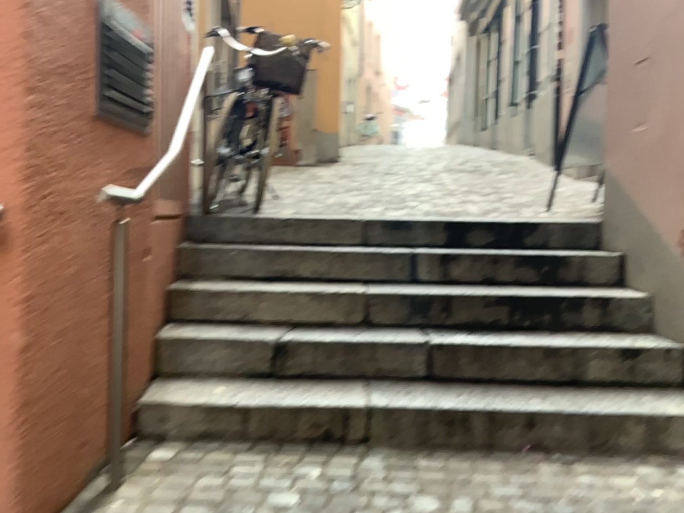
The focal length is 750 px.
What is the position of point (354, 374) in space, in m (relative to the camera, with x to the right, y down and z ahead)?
(0.05, 0.47, 3.02)

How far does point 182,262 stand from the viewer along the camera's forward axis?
12.1 feet

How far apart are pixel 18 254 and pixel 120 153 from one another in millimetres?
748

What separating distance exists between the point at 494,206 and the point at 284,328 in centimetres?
199

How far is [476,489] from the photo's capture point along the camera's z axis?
2.30m

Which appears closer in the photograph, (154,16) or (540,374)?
(154,16)

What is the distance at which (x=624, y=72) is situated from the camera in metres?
3.67

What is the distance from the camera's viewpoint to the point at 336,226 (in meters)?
3.93

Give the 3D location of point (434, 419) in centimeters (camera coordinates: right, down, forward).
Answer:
(34, 59, 275)

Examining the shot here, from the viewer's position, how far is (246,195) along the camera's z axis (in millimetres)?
4444

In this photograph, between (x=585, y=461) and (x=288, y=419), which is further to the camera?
(x=288, y=419)

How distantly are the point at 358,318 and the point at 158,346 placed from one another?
0.87 m

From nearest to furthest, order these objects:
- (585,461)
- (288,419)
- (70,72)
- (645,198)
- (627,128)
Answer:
1. (70,72)
2. (585,461)
3. (288,419)
4. (645,198)
5. (627,128)

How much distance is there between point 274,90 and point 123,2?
2174 mm

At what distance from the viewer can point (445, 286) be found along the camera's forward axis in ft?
11.7

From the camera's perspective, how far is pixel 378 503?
2178mm

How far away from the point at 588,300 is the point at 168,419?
1.94 meters

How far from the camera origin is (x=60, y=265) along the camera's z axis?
202 centimetres

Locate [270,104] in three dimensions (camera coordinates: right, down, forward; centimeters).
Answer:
(-44, -94, 459)

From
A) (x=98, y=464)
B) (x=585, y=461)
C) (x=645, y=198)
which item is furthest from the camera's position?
(x=645, y=198)

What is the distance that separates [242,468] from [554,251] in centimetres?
215

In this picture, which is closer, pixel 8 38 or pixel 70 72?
pixel 8 38

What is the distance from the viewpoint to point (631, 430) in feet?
8.88
